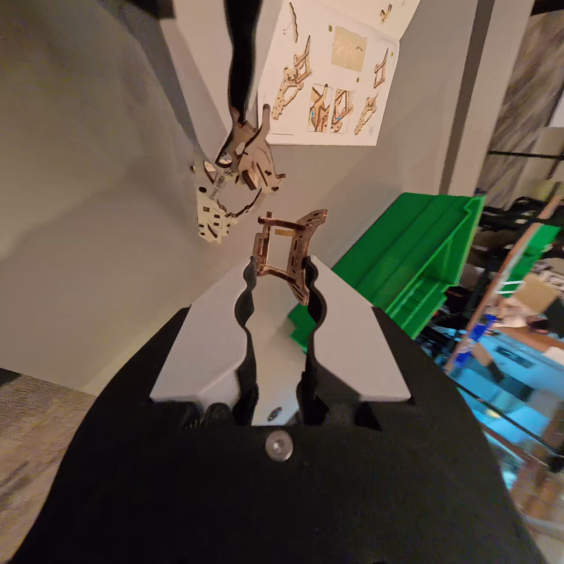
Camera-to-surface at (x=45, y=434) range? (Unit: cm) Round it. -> 88 centimeters
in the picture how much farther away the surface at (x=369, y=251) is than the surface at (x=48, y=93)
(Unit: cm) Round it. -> 21 centimeters
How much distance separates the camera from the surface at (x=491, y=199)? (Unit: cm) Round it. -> 338 centimeters
